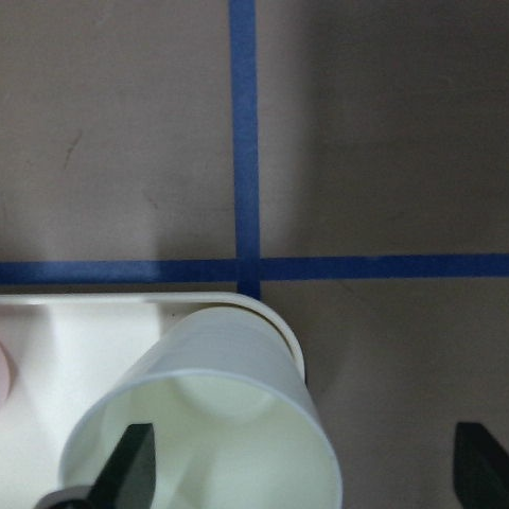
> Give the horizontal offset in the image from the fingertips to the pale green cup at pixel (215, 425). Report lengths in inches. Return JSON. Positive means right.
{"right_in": -1.5}
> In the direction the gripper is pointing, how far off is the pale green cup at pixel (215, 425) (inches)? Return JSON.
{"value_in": 2.2}
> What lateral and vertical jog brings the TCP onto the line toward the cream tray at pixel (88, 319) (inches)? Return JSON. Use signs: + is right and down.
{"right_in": -3.5, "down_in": -1.0}
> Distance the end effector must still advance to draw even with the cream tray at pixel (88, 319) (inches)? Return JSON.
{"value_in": 2.0}
